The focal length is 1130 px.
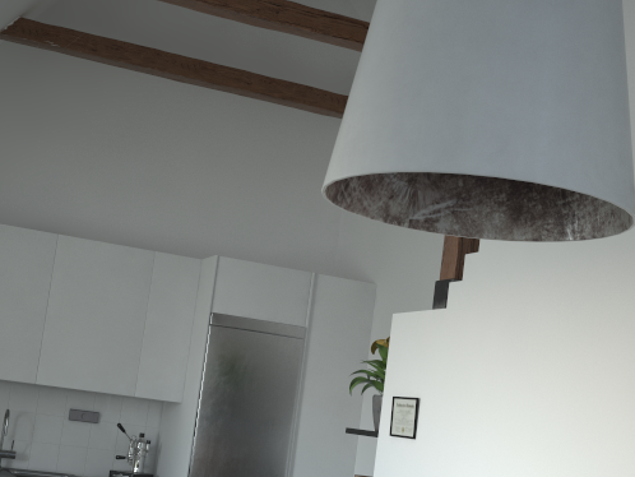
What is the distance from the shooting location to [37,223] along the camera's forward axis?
7192mm

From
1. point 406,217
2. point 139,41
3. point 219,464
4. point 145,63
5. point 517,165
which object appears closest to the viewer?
point 517,165

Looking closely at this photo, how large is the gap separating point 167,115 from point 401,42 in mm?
5351

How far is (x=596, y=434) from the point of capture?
374 centimetres

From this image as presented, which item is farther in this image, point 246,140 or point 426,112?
point 246,140

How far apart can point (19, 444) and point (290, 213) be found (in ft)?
7.79

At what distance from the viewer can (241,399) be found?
676 centimetres

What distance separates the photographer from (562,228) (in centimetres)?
277

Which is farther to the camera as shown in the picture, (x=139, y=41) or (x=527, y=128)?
(x=139, y=41)

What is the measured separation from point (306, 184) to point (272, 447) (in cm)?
199

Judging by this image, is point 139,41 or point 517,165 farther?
point 139,41

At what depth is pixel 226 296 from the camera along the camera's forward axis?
6.82m

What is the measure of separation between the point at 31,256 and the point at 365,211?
14.2ft

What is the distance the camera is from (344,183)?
2.70 metres

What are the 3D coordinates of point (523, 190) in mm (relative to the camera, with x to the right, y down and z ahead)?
(514, -118, 2840)

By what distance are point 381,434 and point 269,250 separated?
107 inches

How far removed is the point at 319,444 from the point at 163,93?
2550mm

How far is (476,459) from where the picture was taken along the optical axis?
14.5 feet

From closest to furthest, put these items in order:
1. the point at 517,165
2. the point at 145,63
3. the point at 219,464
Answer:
the point at 517,165 < the point at 219,464 < the point at 145,63

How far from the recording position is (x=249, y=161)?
777 centimetres

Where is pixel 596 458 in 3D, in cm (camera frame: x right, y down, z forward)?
(92, 73, 371)

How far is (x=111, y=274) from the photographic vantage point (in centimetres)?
687

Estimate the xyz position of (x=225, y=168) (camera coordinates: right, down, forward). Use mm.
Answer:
(-628, -469, 7698)
